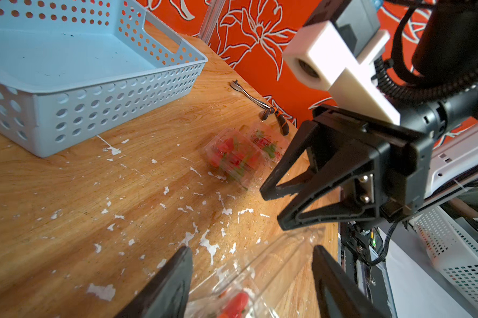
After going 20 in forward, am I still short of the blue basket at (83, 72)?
No
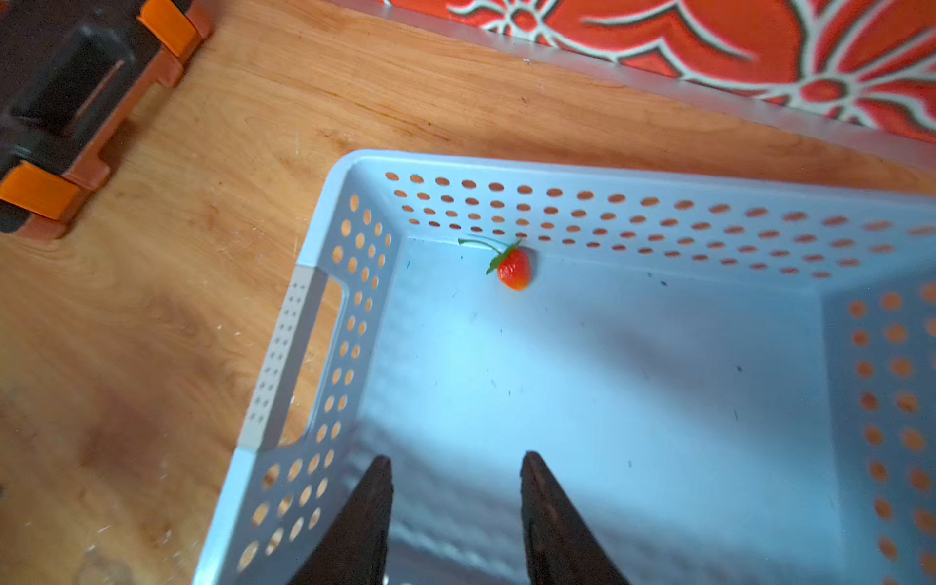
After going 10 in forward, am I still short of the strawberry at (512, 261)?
No
